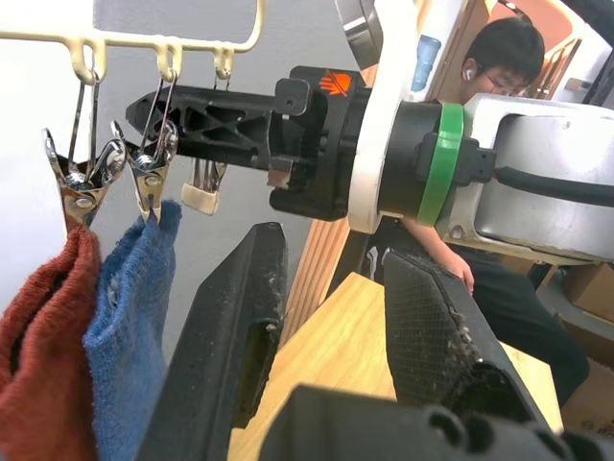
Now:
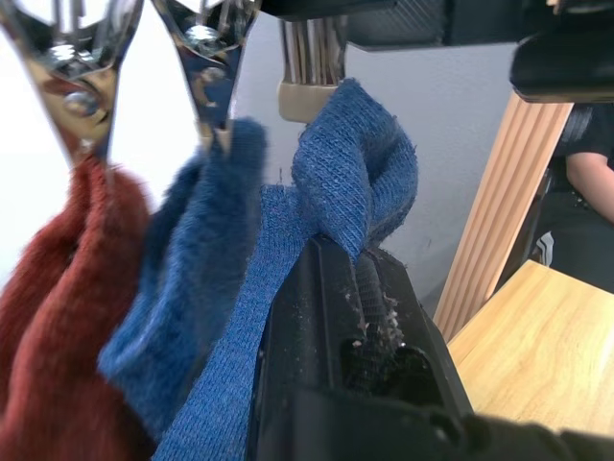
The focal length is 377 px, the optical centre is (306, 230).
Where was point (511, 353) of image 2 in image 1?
[333, 344]
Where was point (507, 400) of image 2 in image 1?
[327, 377]
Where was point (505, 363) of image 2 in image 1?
[328, 352]
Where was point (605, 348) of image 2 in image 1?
hidden
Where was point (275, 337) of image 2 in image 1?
on the gripper
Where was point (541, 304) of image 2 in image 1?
[356, 307]
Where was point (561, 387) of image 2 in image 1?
[364, 364]
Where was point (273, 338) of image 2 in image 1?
on the gripper
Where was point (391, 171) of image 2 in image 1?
hidden
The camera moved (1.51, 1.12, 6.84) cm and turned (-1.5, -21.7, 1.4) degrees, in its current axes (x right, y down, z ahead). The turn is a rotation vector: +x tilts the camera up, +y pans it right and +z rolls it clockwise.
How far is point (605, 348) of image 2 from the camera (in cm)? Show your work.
Same point in image 1: hidden, so can't triangulate
Estimated depth ~ 27.6 cm
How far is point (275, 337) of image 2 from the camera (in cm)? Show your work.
Same point in image 1: it moves with the camera, so can't triangulate
Estimated depth ~ 6.6 cm
